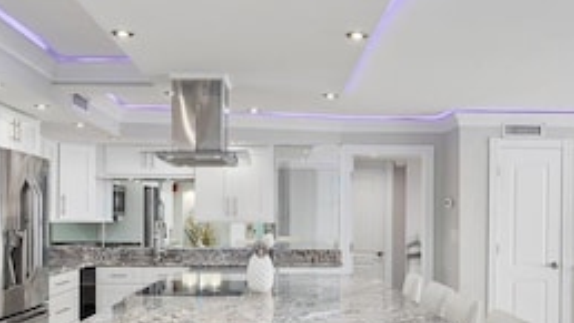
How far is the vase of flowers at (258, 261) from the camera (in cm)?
385.1
